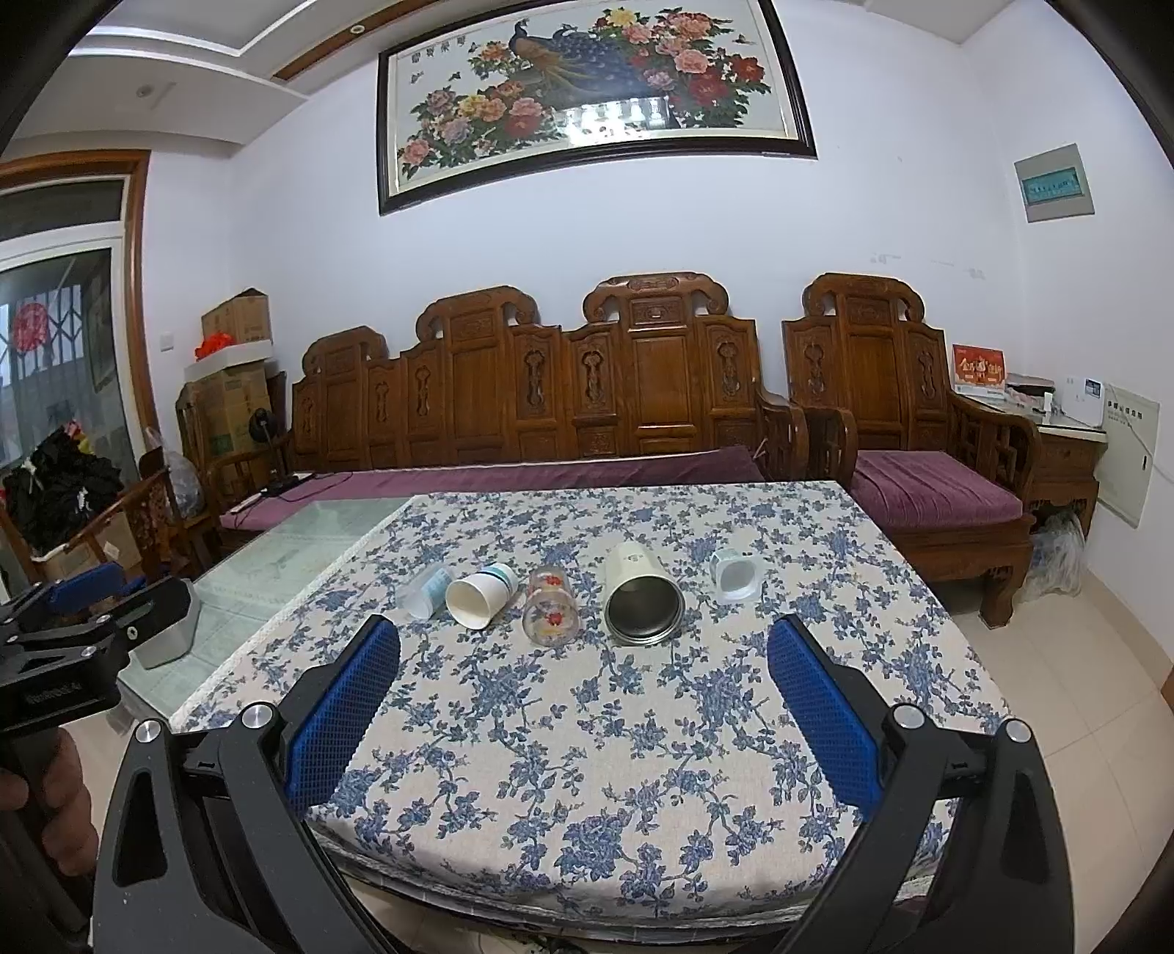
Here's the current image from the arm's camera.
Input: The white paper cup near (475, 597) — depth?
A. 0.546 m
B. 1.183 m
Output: A
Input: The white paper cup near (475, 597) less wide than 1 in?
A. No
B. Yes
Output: A
